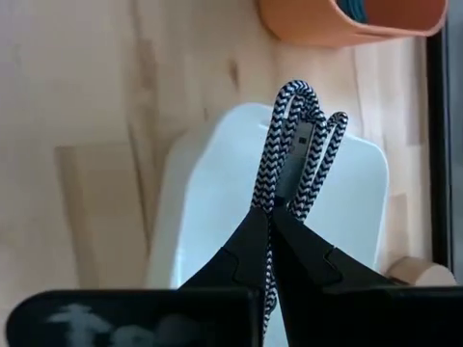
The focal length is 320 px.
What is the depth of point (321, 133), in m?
0.11
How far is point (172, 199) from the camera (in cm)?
18.3
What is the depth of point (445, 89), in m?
0.38
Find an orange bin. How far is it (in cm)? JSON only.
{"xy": [307, 22], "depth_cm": 21.9}
